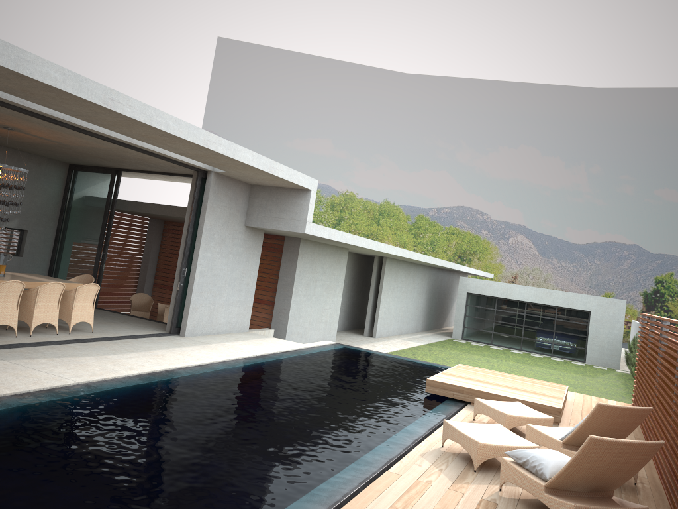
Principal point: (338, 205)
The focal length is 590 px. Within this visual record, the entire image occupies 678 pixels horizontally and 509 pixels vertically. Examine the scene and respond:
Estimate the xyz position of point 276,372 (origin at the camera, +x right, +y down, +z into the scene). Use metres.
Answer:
(-0.99, 2.64, 9.27)

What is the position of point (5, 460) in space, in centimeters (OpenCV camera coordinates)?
(-250, 191, 439)

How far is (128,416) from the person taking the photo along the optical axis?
19.3 feet

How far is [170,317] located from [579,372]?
15.1 metres

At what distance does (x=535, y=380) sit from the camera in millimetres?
10716

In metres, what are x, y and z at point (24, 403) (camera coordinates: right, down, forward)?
(-3.12, 1.97, 5.82)

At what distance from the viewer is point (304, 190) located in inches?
486

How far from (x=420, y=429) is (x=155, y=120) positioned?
5.25 meters

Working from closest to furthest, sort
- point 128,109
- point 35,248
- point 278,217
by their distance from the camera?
point 128,109
point 278,217
point 35,248

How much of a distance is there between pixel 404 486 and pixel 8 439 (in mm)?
3338

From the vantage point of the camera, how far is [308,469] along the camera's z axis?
5153 millimetres

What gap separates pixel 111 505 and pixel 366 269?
66.4 ft

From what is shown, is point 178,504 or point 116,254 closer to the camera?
point 178,504

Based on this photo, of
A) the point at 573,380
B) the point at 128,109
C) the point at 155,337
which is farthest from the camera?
the point at 573,380

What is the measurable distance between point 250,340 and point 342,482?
7.43 m

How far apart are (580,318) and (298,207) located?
665 inches

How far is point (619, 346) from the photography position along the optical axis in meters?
23.5

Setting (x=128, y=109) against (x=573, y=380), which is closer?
(x=128, y=109)

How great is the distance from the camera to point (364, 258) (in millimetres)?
23691

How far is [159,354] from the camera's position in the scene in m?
9.22

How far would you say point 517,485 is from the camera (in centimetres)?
507

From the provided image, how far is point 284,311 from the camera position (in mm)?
15167

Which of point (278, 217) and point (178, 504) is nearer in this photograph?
point (178, 504)
